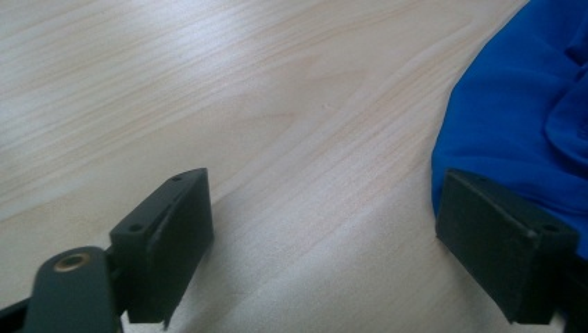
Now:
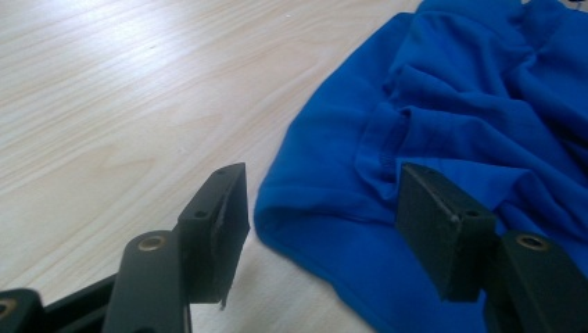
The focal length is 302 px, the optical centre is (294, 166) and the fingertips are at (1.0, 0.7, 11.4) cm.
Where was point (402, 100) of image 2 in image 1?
out of view
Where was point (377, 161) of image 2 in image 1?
[576, 136]
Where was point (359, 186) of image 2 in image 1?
[553, 162]
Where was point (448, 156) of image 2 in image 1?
out of view
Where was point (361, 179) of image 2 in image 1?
[560, 154]
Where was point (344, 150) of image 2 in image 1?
[525, 120]
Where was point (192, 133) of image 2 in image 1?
[335, 89]
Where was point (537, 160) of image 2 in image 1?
out of view
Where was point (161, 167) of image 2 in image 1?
[303, 123]
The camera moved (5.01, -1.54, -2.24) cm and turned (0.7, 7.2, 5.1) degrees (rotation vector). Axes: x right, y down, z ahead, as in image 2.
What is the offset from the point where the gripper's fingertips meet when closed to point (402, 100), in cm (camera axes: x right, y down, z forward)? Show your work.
Match in image 1: out of view, so can't triangulate
Estimated depth ≈ 16.3 cm
Right of the camera = (x − centre x) × depth ÷ focal length = (402 − 294) × 16.3 ÷ 302 = 5.8 cm
Down from the camera = (y − centre y) × depth ÷ focal length = (100 − 166) × 16.3 ÷ 302 = -3.6 cm
From the fingertips = (right, down, depth) − fingertips = (5.8, -3.6, 16.3) − (1.0, 0.7, 11.4) = (4.8, -4.3, 4.9) cm
Is that point where the fingertips would close? no
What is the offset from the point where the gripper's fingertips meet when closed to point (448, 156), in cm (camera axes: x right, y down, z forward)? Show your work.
Match in image 1: out of view, so can't triangulate
Estimated depth ≈ 13.5 cm
Right of the camera = (x − centre x) × depth ÷ focal length = (448 − 294) × 13.5 ÷ 302 = 6.9 cm
Down from the camera = (y − centre y) × depth ÷ focal length = (156 − 166) × 13.5 ÷ 302 = -0.4 cm
From the fingertips = (right, down, depth) − fingertips = (6.9, -0.4, 13.5) − (1.0, 0.7, 11.4) = (5.9, -1.1, 2.1) cm
Is that point where the fingertips would close? no
